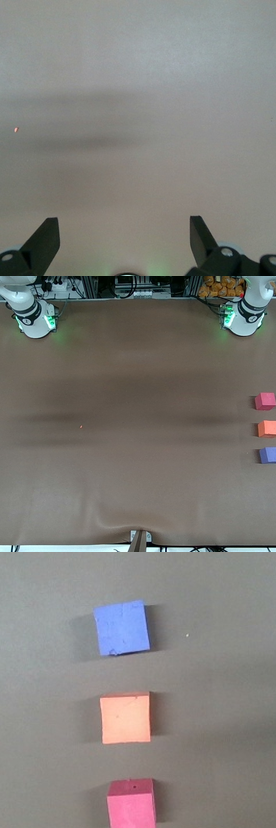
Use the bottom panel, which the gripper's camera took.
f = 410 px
Operator: For a 0.04 meters opening, is the orange block near (126, 718) narrow enough? Return JSON.
Robot: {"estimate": false}
Operator: what is distance of the pinkish-red cube near (132, 807) to the camera
Report lengths in m. Return JSON.
Robot: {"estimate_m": 0.536}
